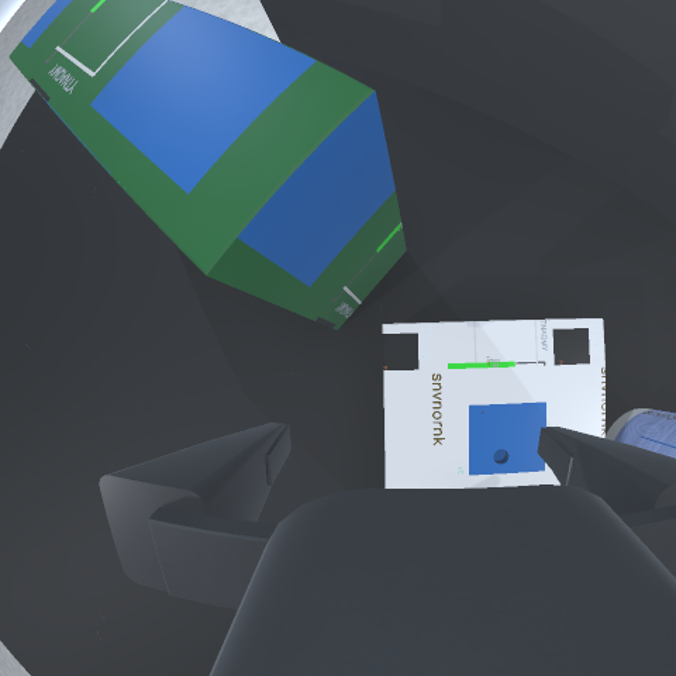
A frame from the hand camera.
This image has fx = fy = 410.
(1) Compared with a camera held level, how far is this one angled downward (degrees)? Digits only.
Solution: 77
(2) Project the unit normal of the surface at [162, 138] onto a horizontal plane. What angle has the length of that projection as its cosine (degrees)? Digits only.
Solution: 90
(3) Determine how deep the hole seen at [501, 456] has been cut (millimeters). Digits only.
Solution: 9
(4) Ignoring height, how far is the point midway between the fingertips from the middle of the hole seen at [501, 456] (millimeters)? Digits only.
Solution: 47
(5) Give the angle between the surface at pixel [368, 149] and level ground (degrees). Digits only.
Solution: 90
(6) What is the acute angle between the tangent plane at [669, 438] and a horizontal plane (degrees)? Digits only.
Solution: 90
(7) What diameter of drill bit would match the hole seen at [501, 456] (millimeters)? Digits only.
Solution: 8
